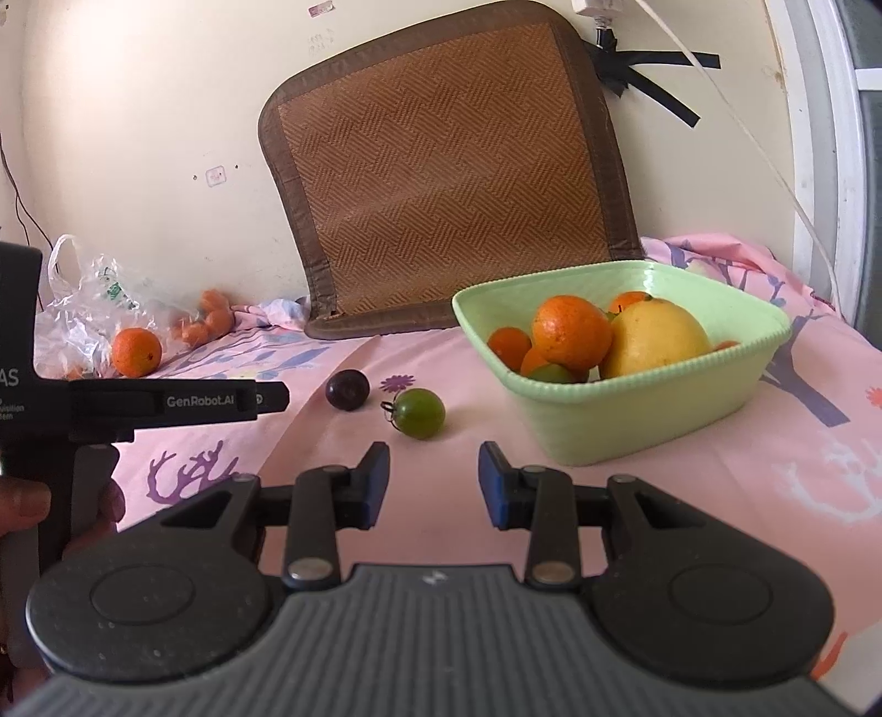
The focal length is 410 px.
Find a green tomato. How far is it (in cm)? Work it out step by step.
Location: (418, 412)
Opposite edges: (404, 391), (431, 436)
Size in pixels = √((431 − 404)² + (436 − 391)²) = 52 px
Real size ≈ 2.9 cm
Depth = focal length × real size ÷ size in pixels = 410 × 2.9 ÷ 52 = 22.9 cm
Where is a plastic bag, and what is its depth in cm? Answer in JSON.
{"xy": [87, 332], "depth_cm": 43.8}
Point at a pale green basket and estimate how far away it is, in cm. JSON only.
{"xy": [583, 424], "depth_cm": 15.5}
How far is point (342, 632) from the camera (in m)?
0.04
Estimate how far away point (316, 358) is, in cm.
37.4
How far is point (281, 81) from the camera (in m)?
0.40
